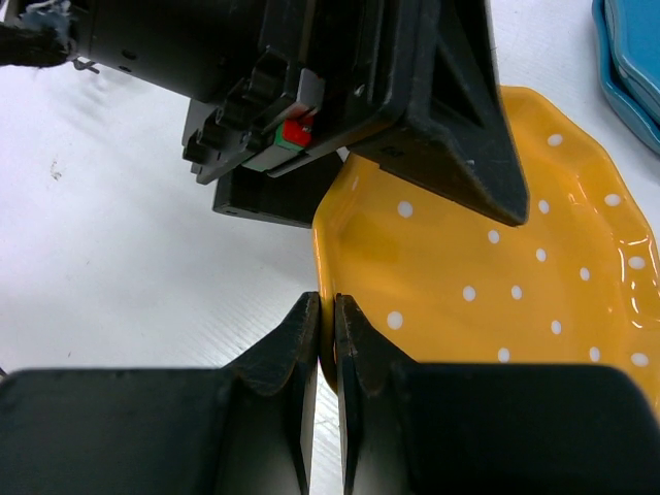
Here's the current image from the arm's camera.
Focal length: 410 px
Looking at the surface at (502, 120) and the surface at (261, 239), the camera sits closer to the surface at (502, 120).
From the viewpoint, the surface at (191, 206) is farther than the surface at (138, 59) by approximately 17.9cm.
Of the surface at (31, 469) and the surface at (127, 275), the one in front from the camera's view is the surface at (31, 469).
